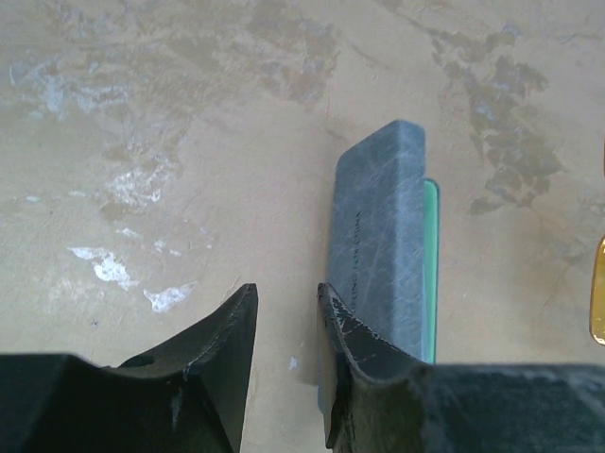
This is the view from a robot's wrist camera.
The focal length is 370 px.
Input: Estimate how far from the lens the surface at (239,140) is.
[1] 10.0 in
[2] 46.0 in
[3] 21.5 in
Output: 1
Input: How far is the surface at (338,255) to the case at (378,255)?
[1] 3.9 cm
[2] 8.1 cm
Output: 1
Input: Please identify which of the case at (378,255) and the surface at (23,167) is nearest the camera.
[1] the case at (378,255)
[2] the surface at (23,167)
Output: 1
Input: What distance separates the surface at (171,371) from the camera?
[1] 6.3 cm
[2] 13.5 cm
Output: 1
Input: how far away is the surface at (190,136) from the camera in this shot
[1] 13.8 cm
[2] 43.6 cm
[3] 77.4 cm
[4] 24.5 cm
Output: 4
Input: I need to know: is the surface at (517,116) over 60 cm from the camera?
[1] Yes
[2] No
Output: 2
